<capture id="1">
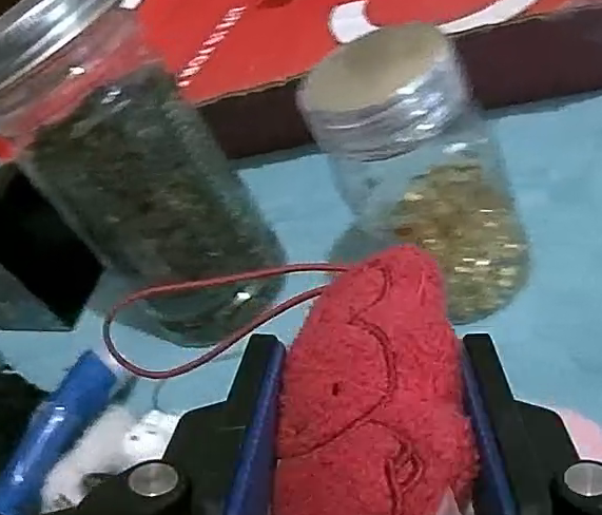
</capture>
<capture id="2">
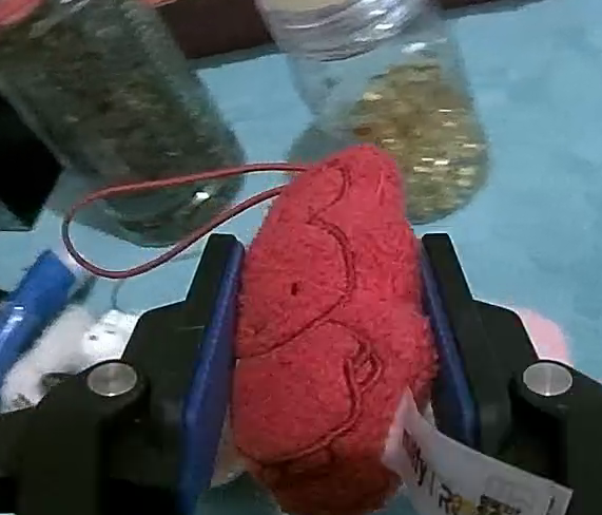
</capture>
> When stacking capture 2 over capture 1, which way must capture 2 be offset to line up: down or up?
Down
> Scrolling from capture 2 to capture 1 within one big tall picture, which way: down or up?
Up
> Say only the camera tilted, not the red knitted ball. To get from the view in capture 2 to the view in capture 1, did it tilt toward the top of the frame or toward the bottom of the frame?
Toward the top of the frame
